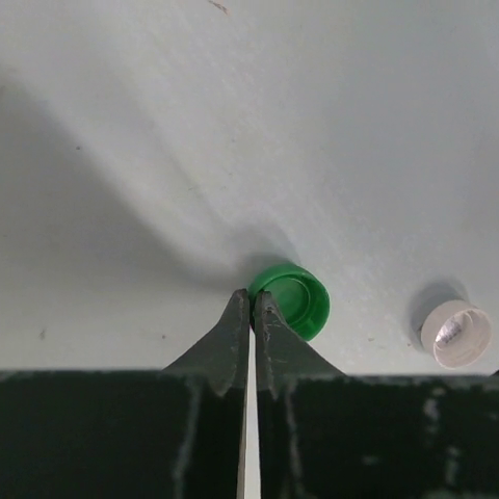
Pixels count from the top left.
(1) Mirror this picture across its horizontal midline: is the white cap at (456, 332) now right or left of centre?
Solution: right
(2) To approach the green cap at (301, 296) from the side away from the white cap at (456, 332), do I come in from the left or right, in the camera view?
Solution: left
